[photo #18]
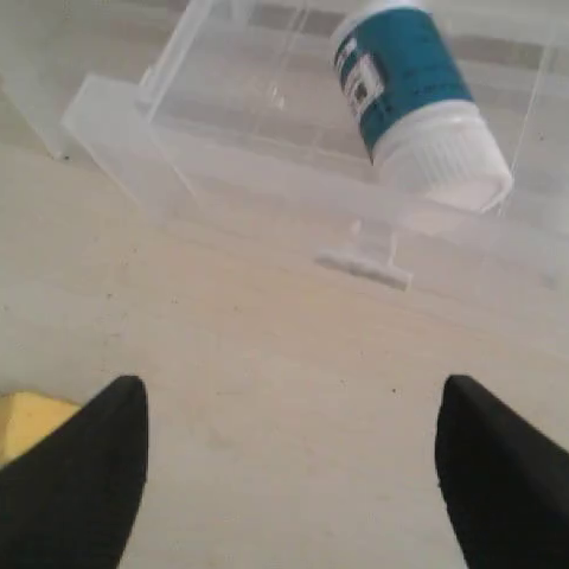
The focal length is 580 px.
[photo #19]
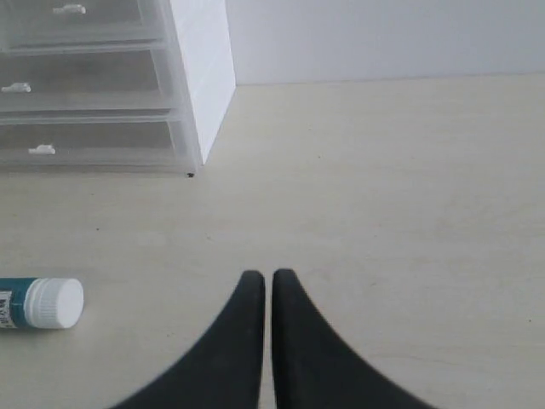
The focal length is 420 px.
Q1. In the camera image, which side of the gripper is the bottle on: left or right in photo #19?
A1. Left.

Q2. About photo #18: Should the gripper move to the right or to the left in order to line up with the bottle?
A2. Right.

